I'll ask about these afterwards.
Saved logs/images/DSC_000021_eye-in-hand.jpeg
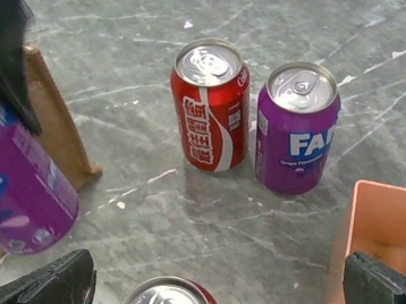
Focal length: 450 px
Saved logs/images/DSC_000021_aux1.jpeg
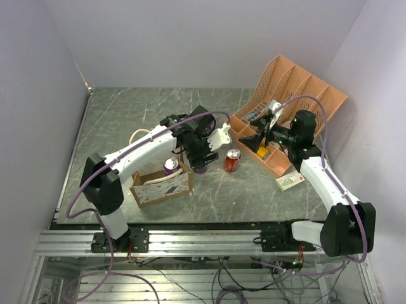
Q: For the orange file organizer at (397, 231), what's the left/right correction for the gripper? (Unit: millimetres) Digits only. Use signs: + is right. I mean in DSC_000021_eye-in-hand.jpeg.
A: 137
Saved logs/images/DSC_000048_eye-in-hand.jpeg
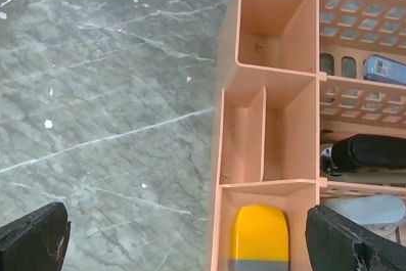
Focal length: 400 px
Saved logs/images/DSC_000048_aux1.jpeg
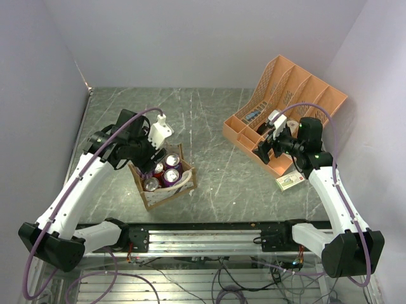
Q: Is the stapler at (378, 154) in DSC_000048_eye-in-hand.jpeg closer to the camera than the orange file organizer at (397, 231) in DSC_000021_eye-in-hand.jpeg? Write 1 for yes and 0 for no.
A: 1
